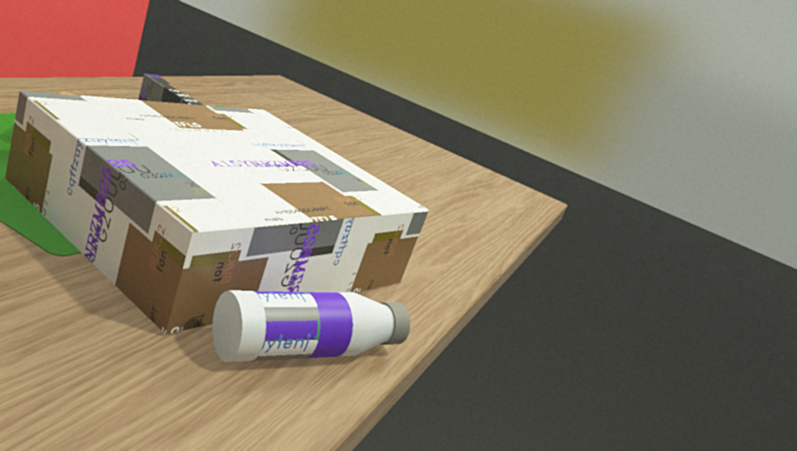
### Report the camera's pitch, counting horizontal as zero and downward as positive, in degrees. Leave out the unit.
19

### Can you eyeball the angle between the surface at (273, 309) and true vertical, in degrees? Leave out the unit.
61

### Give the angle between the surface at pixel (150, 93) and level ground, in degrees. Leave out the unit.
90

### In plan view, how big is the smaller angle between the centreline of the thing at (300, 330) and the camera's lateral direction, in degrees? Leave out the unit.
33

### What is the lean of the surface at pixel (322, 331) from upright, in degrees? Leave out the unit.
23

